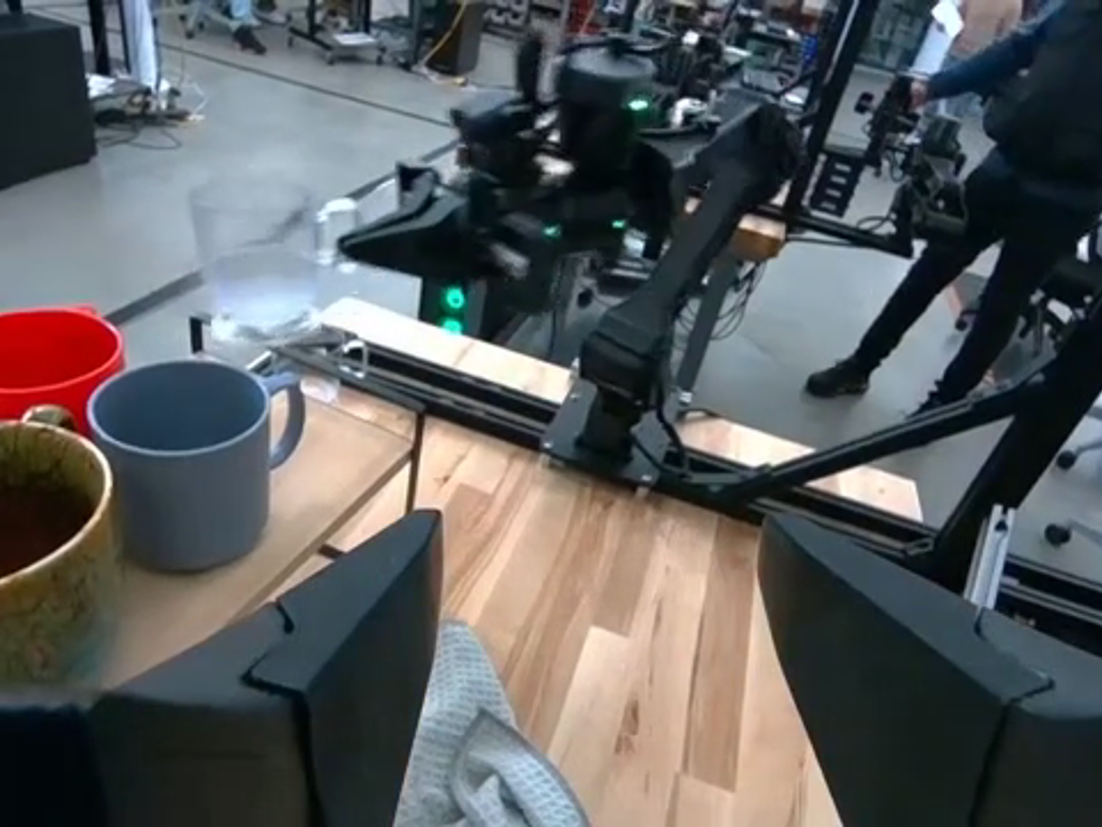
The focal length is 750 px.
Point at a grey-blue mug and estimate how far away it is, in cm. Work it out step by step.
Position in the image: (177, 412)
Opposite edges: (183, 361), (233, 560)
Span in pixels = √((233 - 183)² + (560 - 361)²) = 205 px
Real span ≈ 11.3 cm
Depth = focal length × real span / span in pixels = 750 × 11.3 / 205 = 41.3 cm
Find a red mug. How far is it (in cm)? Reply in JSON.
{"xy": [24, 359], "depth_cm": 41.6}
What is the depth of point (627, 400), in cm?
75.8
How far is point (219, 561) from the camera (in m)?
0.409
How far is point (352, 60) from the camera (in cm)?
533.6
